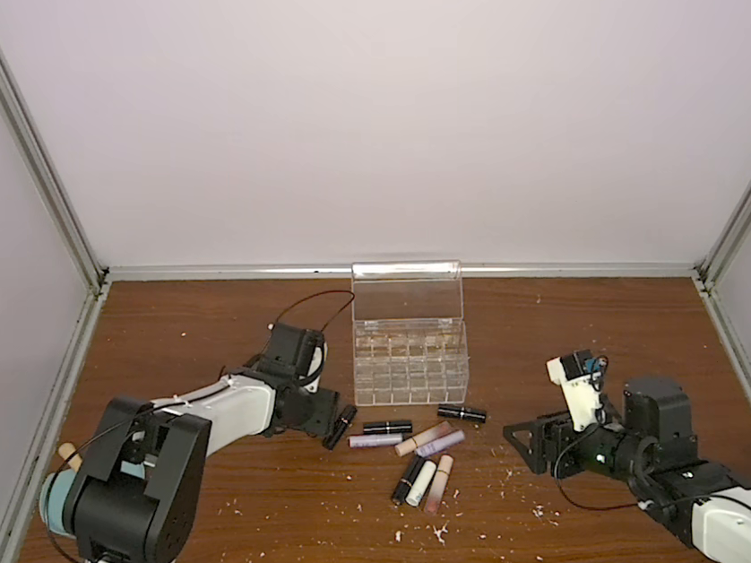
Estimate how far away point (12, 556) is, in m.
0.92
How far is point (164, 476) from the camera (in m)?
0.54
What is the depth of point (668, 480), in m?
0.63
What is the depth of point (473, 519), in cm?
92.2
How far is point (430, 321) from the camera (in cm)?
104.0
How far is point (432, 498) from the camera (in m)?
0.94
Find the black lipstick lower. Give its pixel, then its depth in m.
(414, 463), 0.971 m
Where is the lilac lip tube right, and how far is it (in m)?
(451, 439), 0.994 m
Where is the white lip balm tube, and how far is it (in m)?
(424, 474), 0.954 m
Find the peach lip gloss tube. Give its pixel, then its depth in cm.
(406, 446), 98.5 cm
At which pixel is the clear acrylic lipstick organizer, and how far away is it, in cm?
(409, 333), 109.3 cm
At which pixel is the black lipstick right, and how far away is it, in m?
(445, 409), 1.035 m
